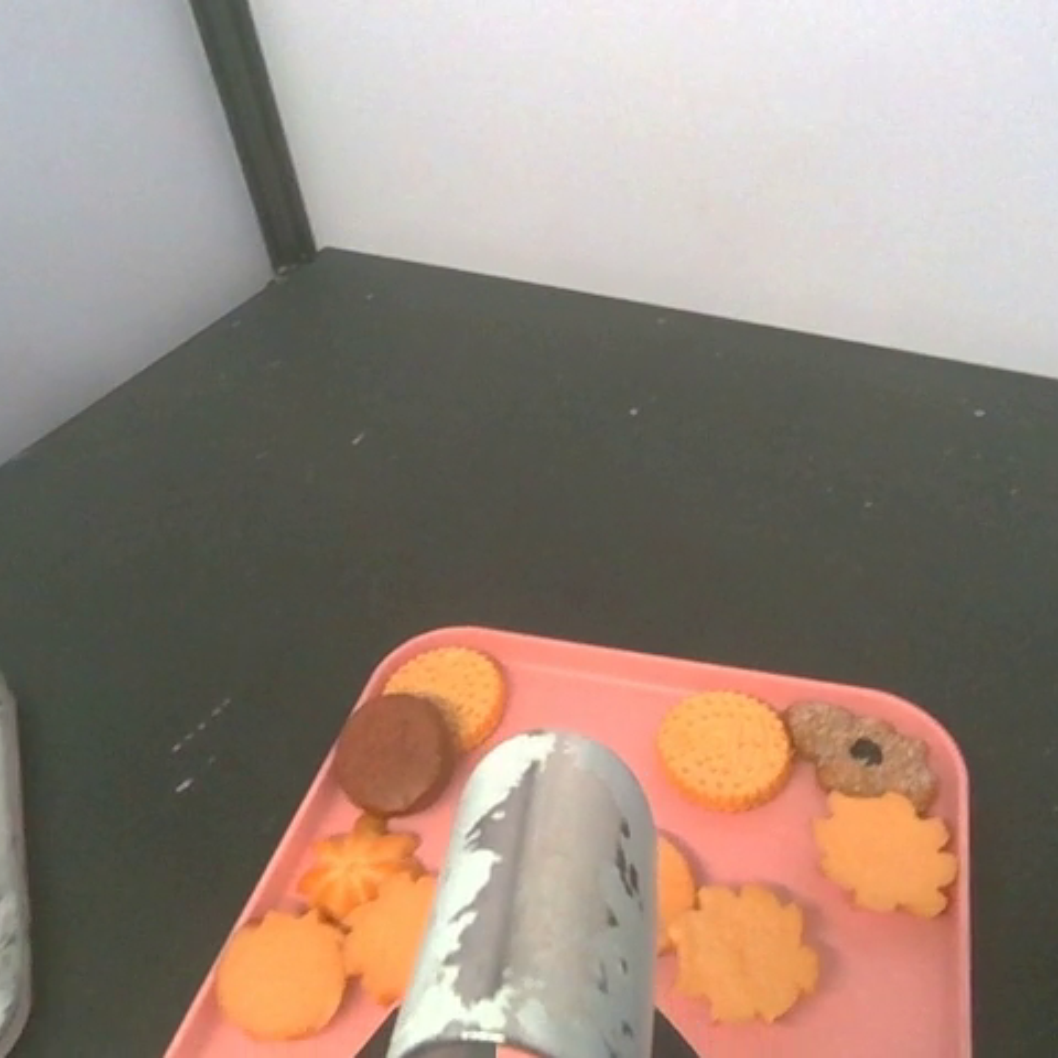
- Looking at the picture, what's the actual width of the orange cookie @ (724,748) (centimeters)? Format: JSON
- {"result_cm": 4.6}
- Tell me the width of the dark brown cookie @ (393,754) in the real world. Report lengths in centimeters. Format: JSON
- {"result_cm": 4.5}
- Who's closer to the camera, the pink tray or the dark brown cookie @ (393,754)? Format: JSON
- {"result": "pink tray"}
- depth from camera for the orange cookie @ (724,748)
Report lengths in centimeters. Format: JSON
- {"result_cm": 33.6}
